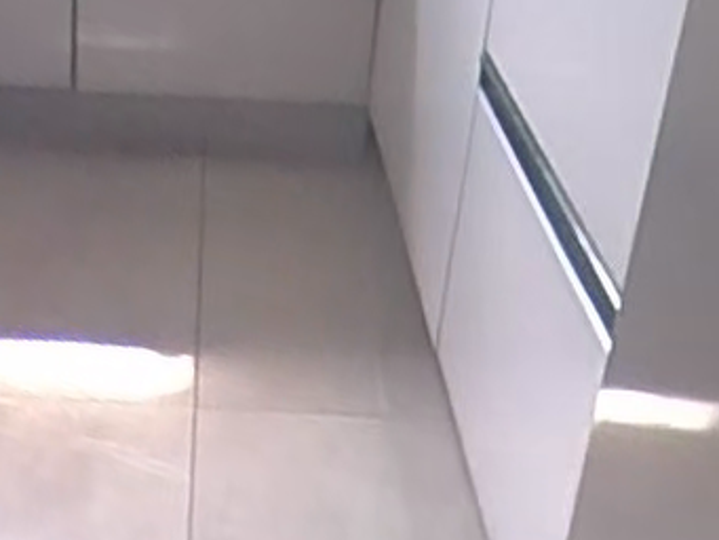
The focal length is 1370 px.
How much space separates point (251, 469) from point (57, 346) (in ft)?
0.837

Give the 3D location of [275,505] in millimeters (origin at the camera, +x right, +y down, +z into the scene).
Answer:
(-81, 227, 1324)

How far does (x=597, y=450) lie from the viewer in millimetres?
1424

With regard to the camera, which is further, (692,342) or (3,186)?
(3,186)

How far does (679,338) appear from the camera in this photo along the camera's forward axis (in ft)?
4.452

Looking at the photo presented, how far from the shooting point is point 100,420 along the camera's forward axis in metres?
1.392

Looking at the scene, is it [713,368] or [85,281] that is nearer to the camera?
[713,368]

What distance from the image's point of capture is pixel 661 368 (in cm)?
140.1

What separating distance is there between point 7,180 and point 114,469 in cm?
65.7

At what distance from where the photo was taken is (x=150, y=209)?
6.554 feet

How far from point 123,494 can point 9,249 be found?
62.1 centimetres

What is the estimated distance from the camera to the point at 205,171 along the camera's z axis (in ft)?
6.679

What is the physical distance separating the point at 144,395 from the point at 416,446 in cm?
29.4

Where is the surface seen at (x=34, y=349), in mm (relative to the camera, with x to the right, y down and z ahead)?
(-347, 85, 1449)

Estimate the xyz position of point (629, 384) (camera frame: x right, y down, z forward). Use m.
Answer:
(0.305, 0.131, 1.603)

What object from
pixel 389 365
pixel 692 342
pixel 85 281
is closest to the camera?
pixel 692 342

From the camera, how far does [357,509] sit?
1339 millimetres

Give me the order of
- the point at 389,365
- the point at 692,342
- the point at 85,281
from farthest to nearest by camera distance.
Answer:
1. the point at 85,281
2. the point at 389,365
3. the point at 692,342

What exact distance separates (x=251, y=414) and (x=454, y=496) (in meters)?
0.226

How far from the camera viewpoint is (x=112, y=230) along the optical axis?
1.939 m

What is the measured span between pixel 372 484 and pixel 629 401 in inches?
15.03

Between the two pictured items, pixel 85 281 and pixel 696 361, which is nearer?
pixel 696 361

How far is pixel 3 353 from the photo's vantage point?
145.1 centimetres
